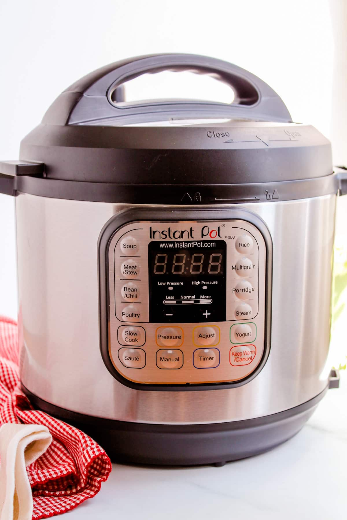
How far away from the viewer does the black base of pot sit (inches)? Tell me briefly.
The camera is separated from the black base of pot by 29.5 inches.
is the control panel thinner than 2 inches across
No
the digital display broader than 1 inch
Yes
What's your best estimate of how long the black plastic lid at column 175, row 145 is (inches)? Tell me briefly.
Physically, the black plastic lid at column 175, row 145 is about 9.7 inches in length.
